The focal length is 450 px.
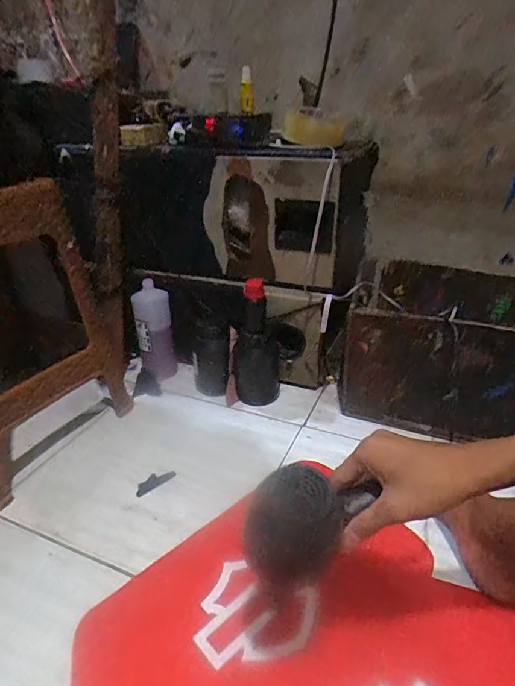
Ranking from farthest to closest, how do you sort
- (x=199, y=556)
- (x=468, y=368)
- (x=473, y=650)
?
(x=468, y=368) > (x=199, y=556) > (x=473, y=650)

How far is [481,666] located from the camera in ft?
1.659

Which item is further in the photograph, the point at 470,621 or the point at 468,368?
the point at 468,368

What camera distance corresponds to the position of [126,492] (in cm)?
74.9

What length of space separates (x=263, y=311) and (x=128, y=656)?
2.026 feet

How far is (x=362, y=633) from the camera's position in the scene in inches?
21.55

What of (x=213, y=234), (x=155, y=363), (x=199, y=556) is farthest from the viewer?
(x=155, y=363)

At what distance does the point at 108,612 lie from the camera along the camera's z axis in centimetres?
57.4

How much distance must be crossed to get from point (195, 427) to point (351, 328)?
1.200ft

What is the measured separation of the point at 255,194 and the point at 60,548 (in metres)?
0.672

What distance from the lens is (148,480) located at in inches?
30.31

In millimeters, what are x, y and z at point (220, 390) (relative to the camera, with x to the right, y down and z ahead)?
(-83, 105, 996)

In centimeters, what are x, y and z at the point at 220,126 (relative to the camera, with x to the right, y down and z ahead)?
(-7.4, -43.1, 88.9)

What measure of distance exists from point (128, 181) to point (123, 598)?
0.771m

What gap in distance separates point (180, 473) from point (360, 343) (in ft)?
1.296

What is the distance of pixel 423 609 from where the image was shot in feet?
1.847

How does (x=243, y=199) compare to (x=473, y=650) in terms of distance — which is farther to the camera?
(x=243, y=199)

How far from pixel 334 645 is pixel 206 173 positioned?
81.3 cm

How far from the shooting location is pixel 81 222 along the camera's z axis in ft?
3.228

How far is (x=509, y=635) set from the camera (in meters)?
0.526

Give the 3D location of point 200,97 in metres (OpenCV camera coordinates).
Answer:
(-0.139, -0.601, 1.093)

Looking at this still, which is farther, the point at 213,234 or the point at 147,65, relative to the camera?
the point at 147,65

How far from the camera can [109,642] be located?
0.543 meters
